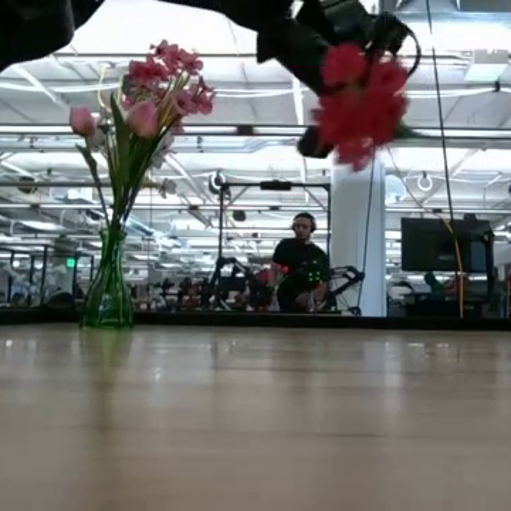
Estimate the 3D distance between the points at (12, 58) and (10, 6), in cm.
5.5
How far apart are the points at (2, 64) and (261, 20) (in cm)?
29.1
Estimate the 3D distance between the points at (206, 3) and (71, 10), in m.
0.150
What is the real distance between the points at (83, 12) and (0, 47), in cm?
11.4
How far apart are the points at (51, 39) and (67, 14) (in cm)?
3.0
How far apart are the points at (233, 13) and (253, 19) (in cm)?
2.5
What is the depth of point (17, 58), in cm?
47.4
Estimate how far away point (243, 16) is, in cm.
56.9
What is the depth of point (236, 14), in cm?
56.7
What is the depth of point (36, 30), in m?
0.455
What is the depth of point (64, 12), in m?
0.467
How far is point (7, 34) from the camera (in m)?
0.436
